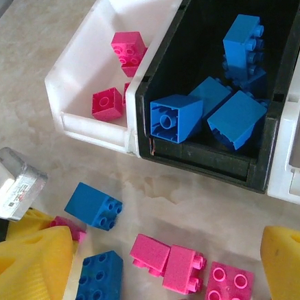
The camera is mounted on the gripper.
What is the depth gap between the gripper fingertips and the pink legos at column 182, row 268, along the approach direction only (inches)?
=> About 2.9 in
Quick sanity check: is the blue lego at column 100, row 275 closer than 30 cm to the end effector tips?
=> Yes
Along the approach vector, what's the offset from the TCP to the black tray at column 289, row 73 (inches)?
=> About 5.0 in
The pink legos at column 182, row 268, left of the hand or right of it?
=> Right
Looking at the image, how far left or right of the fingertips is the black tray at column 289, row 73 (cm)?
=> 9.0 cm to the right
